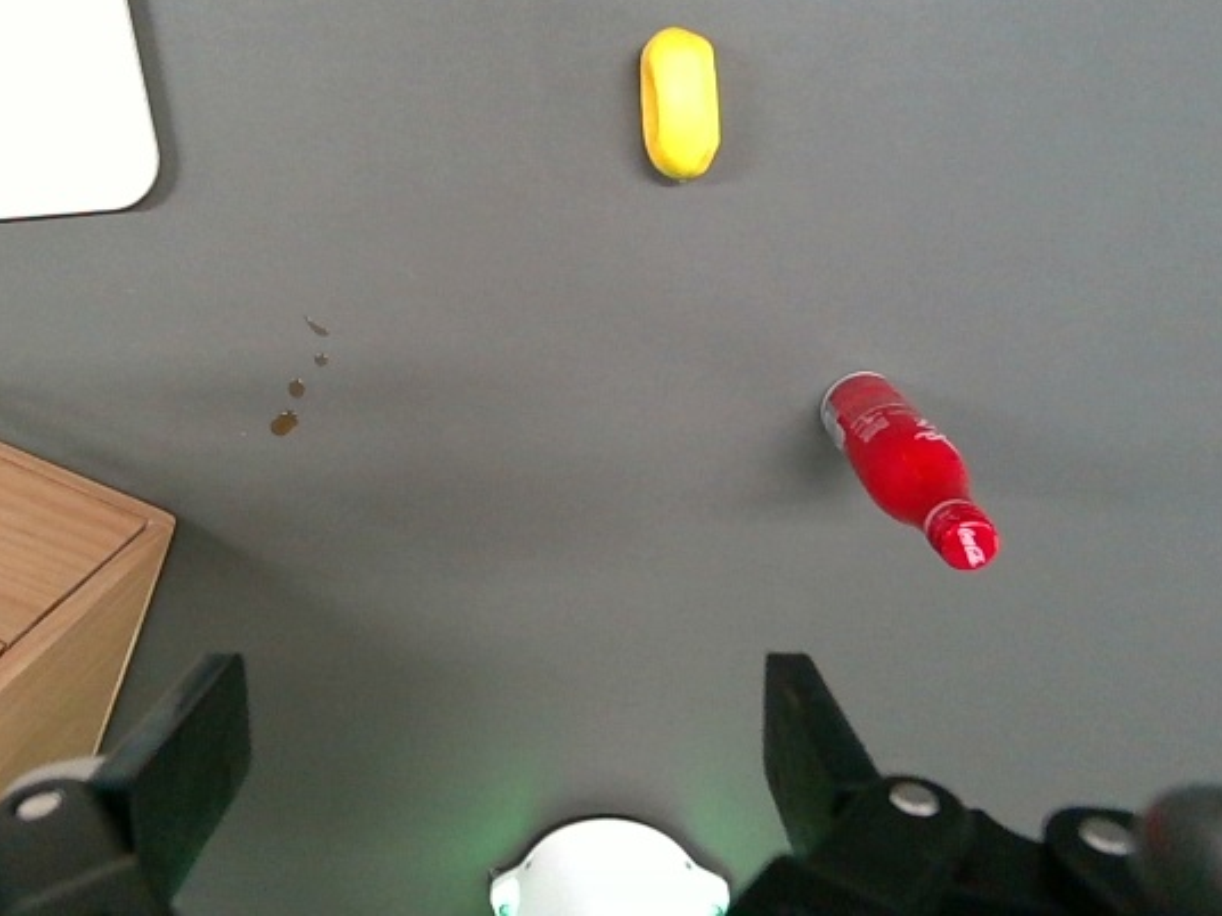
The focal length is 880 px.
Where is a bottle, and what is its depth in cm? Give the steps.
Position in the image: (908, 465)
Edge pixels: (879, 505), (945, 439)
Span in pixels = sqrt((945 - 879)^2 + (505 - 439)^2) = 93 px
Actual span ≈ 4.9 cm
Distance from the camera = focal length * actual span / span in pixels = 880 * 4.9 / 93 = 46.4 cm
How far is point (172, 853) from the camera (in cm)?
11.5
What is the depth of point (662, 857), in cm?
66.9
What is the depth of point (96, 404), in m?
0.60
